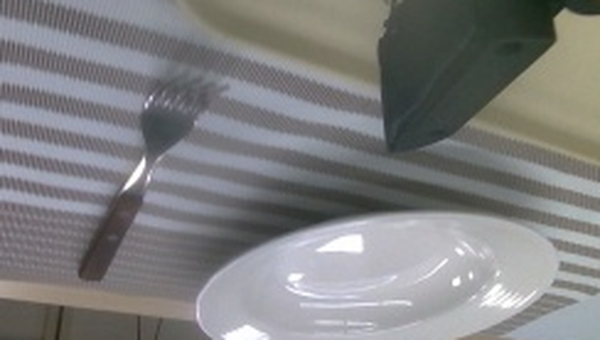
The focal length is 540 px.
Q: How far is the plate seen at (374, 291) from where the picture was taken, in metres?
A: 0.388 meters.
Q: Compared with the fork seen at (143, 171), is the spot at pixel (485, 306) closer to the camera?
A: No.
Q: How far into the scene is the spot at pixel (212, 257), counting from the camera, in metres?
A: 0.336 meters, roughly.
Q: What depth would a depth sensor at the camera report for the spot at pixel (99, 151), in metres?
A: Estimated at 0.239 meters.
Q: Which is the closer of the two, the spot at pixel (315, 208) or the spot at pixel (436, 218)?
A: The closer one is the spot at pixel (436, 218).
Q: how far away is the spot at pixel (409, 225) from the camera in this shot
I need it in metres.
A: Looks like 0.312 meters.
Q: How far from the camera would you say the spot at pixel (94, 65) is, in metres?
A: About 0.198 meters from the camera.
